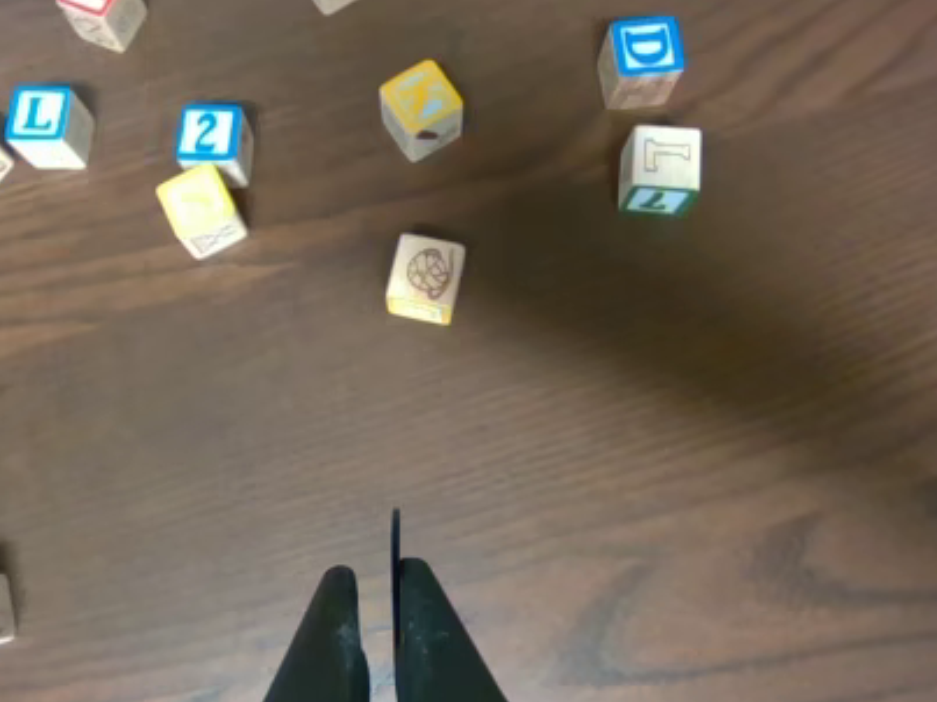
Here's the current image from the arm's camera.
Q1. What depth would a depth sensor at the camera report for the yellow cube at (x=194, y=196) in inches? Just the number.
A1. 13.9

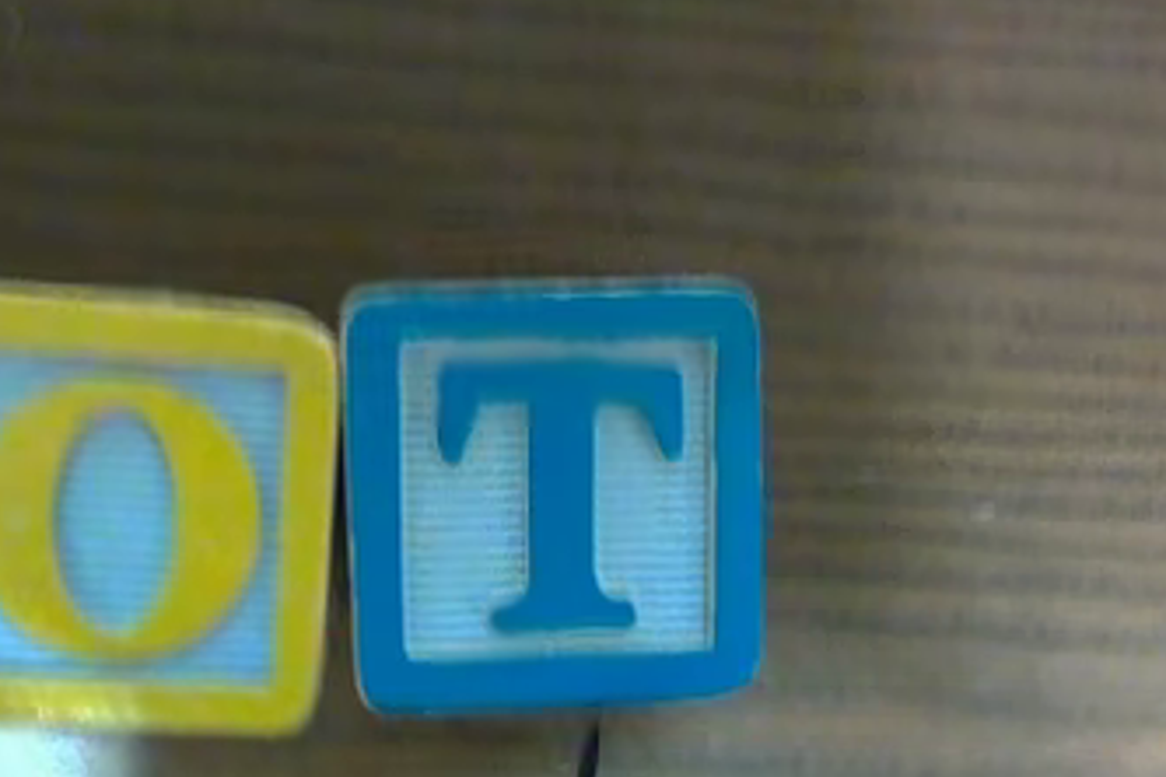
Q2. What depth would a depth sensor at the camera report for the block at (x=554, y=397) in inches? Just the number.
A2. 3.1

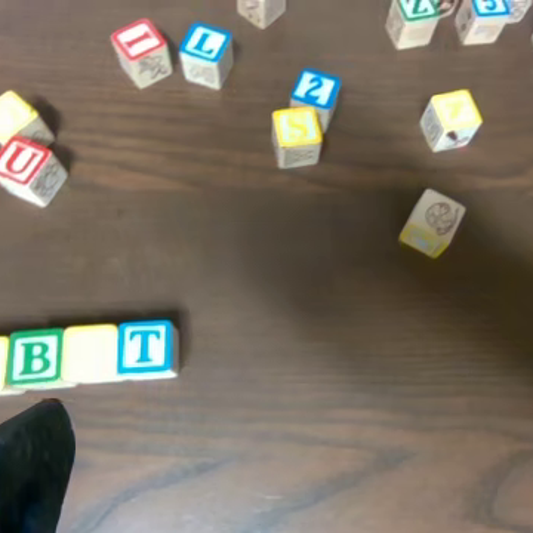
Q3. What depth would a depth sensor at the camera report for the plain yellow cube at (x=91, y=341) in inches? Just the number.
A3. 10.8

